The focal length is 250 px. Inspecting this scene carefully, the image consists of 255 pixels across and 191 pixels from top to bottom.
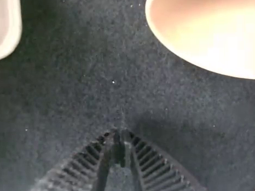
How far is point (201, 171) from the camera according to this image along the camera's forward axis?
13.8 cm

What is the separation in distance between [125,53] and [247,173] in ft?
0.316

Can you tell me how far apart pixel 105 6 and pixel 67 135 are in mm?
82

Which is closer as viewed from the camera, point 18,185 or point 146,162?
point 146,162

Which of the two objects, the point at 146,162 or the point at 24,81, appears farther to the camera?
the point at 24,81

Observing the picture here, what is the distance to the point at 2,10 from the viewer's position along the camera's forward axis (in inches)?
6.26

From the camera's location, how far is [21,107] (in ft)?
0.510

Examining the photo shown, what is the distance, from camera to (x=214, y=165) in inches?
5.40

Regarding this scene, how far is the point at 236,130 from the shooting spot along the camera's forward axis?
0.451 feet

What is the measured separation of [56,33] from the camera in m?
0.158

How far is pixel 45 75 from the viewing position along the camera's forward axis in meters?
0.156

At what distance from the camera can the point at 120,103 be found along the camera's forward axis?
0.483 ft

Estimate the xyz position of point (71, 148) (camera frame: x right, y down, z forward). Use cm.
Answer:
(-3.3, 3.1, 14.8)

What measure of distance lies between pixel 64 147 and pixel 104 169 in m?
0.050

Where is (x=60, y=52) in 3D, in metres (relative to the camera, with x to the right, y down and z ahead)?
(-0.041, -0.026, 0.156)

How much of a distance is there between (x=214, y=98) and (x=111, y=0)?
8.6 cm

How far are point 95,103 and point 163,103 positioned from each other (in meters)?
0.040

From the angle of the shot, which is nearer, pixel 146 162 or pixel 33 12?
pixel 146 162

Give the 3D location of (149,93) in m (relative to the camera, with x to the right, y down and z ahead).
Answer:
(0.013, -0.001, 0.146)

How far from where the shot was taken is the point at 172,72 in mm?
145
